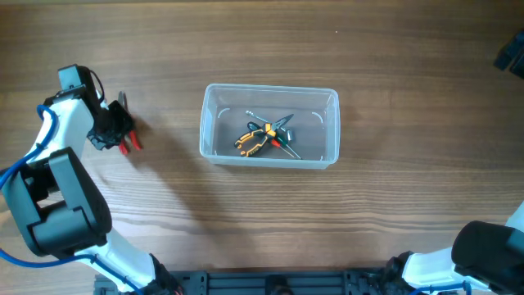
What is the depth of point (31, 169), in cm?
47.9
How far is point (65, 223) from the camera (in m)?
0.470
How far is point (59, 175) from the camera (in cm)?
46.2
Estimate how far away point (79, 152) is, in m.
0.552
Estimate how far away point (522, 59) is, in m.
0.578
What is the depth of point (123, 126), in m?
0.818
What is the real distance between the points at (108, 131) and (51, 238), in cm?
34.8
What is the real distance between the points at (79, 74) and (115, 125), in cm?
12.7
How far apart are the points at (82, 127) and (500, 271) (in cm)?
62.3
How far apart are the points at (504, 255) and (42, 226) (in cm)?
54.4
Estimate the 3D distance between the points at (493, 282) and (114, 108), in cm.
75.5
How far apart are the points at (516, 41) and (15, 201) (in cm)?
75.4
